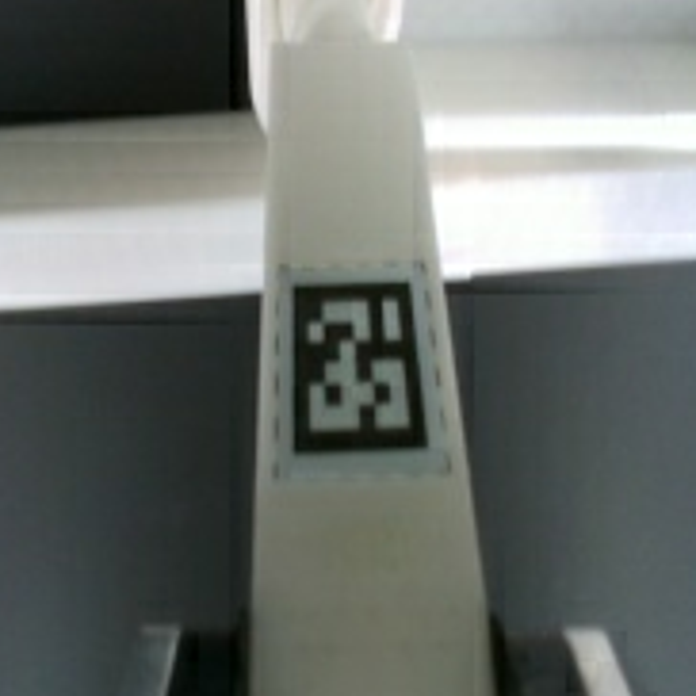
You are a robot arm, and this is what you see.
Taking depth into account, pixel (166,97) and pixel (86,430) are 10.4 centimetres apart.
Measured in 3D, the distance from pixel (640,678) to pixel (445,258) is 24.2 centimetres.
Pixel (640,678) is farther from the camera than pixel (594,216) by 16.3 centimetres.
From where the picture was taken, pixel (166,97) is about 20.1 centimetres away.
